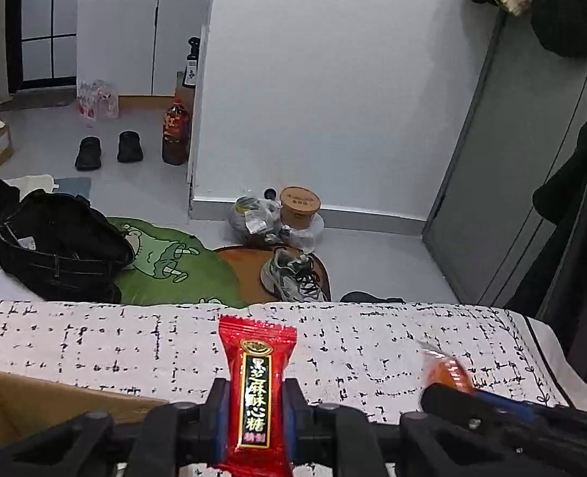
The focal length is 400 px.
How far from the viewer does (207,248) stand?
51.11 inches

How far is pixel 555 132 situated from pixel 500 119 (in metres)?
0.26

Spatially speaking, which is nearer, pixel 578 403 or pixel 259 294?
pixel 578 403

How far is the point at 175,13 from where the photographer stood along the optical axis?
201.7 centimetres

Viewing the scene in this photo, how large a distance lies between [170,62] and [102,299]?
1.75m

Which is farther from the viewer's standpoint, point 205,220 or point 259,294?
point 205,220

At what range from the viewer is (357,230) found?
1.58 metres

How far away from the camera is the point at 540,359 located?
0.47m

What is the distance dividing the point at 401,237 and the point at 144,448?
162.0cm

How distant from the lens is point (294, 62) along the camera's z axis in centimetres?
117.6

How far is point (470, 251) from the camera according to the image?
1.33 m

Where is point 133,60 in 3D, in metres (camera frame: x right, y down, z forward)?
(-0.927, -1.108, 2.128)

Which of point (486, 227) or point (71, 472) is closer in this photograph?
point (71, 472)

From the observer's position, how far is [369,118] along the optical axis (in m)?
1.33

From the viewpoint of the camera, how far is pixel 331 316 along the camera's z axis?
1.524 feet

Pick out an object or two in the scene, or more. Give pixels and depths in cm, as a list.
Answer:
- open cardboard box (8, 408): 23.7 cm
- sneaker (294, 273): 107.9 cm
- green mat (165, 267): 116.8 cm
- orange candy (445, 373): 19.1 cm

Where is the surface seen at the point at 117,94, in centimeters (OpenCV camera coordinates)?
(-100.0, -87.5, 209.2)

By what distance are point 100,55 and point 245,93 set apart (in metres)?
1.46
